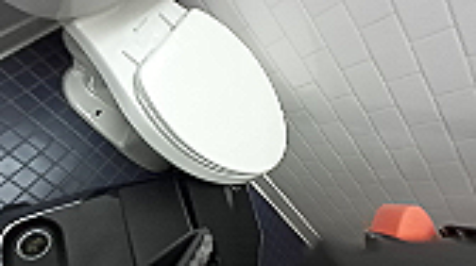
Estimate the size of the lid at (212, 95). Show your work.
Actual size: about 40.9 cm
Endpoints: (162, 45), (276, 159)
Size in pixels = sqrt((276 - 162)^2 + (159 - 45)^2) = 161 px
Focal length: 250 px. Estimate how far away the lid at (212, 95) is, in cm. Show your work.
Distance from the camera = focal length * actual size / size in pixels = 250 * 40.9 / 161 = 63.5 cm
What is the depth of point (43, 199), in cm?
76.3
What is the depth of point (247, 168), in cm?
64.1
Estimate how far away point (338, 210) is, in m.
1.15
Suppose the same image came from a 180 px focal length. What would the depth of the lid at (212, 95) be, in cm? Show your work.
Distance from the camera = focal length * actual size / size in pixels = 180 * 40.9 / 161 = 45.7 cm
